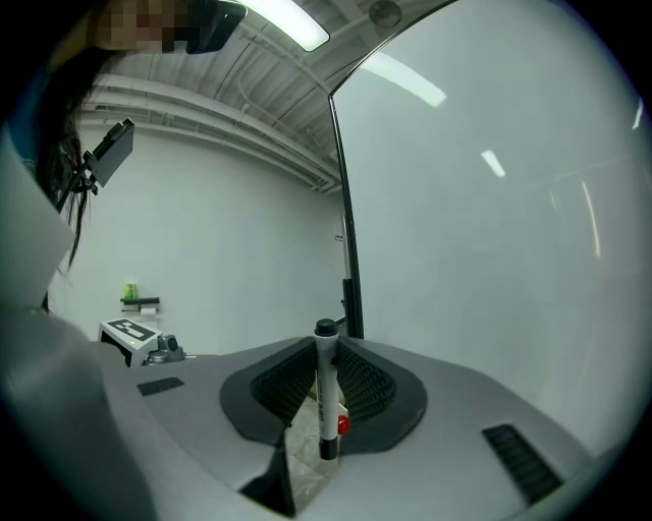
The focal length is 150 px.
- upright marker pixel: 327,392
